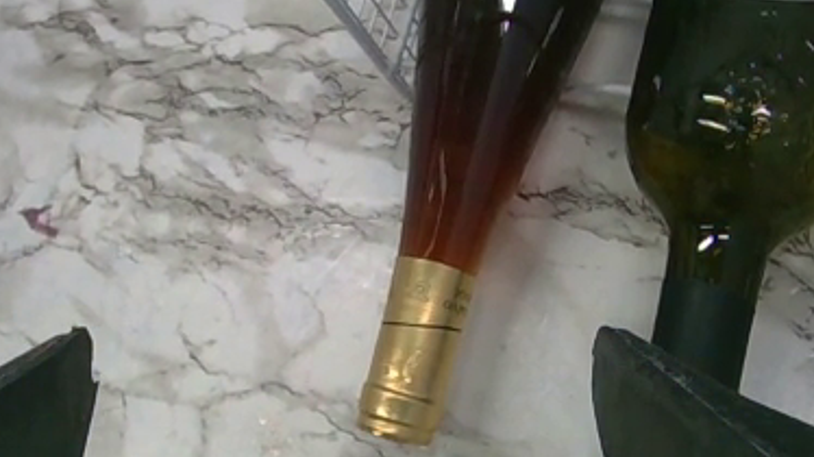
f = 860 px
Operator: If the gripper drifted off the dark green bottle at (758, 129) and ended up over the gold cap at (416, 351), which way did it drift, left or right?
Robot: left
Operator: If the image's left-right axis were reversed, which side of the gold cap at (416, 351) would the dark green bottle at (758, 129) be on: right or left?
Robot: left
